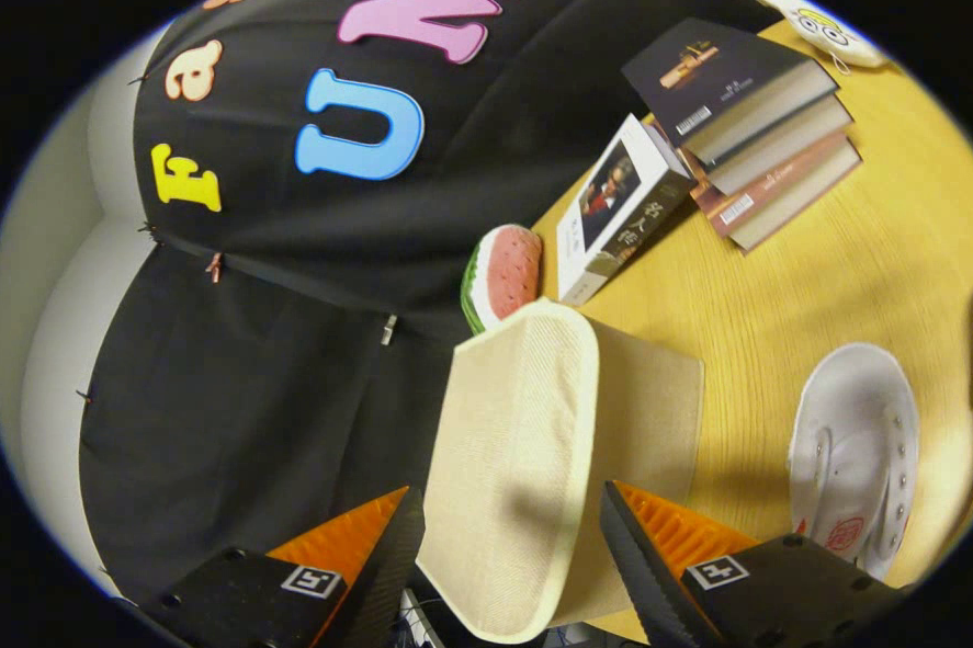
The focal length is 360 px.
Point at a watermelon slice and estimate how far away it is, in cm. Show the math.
Pixel: (505, 263)
Edge pixels: (464, 277), (538, 282)
Span in the image = √((538 - 464)² + (282 - 277)²) = 74 px
Actual span ≈ 12.7 cm
Depth = focal length · actual span / span in the image = 360 · 12.7 / 74 = 61.8 cm
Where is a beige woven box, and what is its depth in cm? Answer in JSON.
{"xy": [587, 398], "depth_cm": 19.4}
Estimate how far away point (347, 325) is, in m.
1.131
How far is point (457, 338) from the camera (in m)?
1.216
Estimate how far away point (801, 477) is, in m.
0.171
